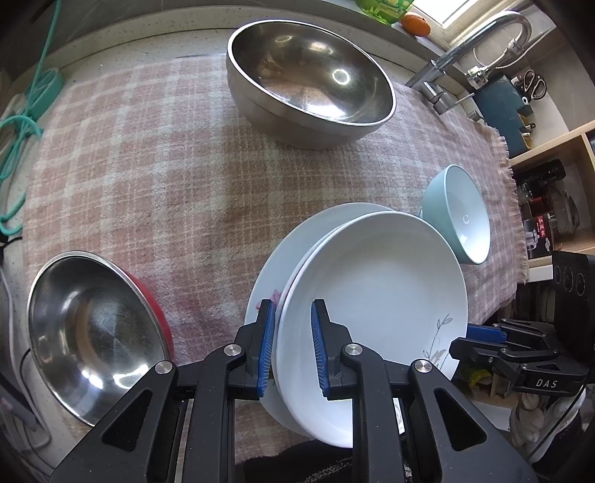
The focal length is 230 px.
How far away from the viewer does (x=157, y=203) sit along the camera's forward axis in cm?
14.9

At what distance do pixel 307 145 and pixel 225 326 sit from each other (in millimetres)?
150

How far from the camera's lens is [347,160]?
8.21 inches

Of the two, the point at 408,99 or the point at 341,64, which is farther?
the point at 408,99

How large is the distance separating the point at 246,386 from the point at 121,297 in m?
0.11

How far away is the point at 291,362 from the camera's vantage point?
11.8cm

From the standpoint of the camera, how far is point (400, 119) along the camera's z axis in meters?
0.26

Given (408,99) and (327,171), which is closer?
(327,171)

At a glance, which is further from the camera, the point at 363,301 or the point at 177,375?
the point at 363,301

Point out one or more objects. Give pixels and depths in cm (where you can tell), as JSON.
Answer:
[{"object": "teal cable", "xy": [22, 123]}, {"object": "deep white plate", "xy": [376, 282], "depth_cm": 16.3}, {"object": "tap", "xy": [466, 42]}, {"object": "large steel bowl", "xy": [308, 74], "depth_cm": 17.1}, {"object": "checked cloth", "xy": [167, 167], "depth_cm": 15.4}, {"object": "pale green bowl", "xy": [464, 215], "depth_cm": 22.1}]

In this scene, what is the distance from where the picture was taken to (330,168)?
0.655ft

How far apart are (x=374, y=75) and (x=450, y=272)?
0.20 m

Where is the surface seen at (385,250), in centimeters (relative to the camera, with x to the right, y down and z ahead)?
(6.8, 0.2, 16.0)

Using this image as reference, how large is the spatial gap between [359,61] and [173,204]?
0.22 meters

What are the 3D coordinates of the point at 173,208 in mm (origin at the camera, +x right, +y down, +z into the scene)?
(-90, -28, 152)

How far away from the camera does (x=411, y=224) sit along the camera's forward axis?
0.15 metres

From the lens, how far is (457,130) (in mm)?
328

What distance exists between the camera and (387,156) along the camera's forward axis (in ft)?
0.75
